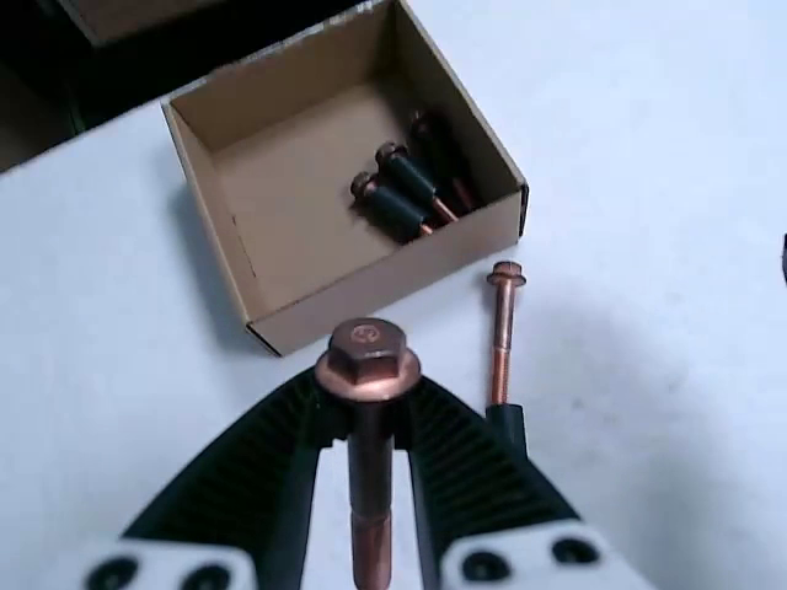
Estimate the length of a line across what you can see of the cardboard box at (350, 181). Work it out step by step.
Real size ≈ 16.8 cm
Opposite edges: (282, 40), (405, 295)
Size in the image = sqrt((405 - 282)^2 + (295 - 40)^2) = 283 px
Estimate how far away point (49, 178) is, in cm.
38.4
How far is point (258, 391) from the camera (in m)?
0.30
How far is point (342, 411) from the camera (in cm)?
12.1
